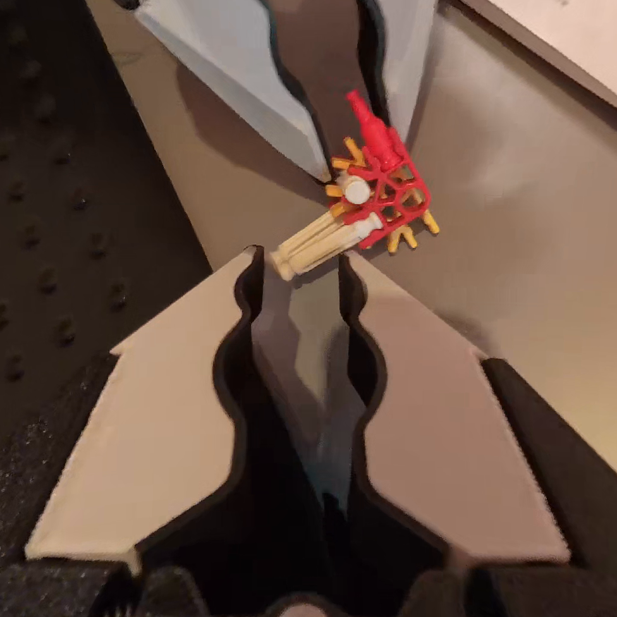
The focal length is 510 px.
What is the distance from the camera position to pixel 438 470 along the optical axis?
0.242 ft

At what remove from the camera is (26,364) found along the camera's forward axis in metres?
0.176

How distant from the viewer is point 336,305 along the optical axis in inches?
6.39

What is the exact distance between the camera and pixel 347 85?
0.177m

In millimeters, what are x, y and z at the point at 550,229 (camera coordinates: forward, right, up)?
(145, 69, 23)

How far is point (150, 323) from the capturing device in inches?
4.05

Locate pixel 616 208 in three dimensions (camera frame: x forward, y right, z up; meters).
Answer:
(0.139, 0.084, 0.028)

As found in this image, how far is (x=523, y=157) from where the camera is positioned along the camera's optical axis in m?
0.151

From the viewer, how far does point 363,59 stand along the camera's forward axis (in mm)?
126

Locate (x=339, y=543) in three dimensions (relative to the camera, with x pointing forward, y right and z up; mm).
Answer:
(146, 9, -67)

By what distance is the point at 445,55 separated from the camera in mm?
166

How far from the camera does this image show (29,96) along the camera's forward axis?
8.01 inches
